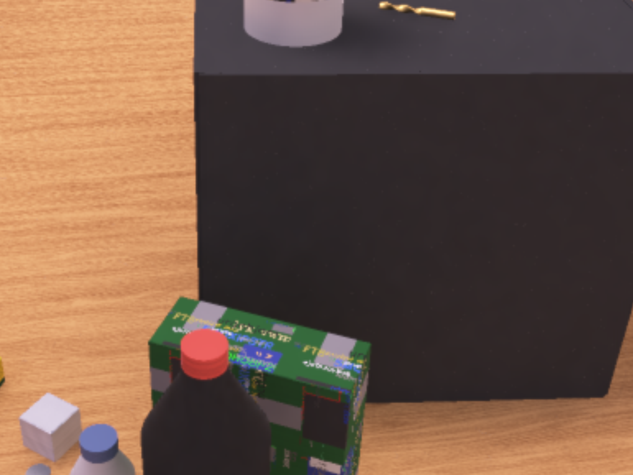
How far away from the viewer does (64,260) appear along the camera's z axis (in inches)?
47.27

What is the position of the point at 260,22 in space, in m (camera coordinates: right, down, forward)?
(-0.048, -0.186, 0.846)

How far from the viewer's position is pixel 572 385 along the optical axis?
103.9cm

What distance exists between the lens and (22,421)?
93.1 cm

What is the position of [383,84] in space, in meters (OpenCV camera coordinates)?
(0.056, -0.127, 0.817)

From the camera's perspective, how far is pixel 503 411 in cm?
102.9

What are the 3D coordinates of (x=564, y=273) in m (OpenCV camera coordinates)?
(0.236, 0.034, 0.952)

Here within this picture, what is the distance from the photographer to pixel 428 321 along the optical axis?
0.970 m

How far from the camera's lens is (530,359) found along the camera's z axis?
101.2 centimetres

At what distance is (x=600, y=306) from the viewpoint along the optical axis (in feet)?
3.216

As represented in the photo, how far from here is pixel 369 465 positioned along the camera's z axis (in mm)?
958

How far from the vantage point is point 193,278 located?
3.885 feet
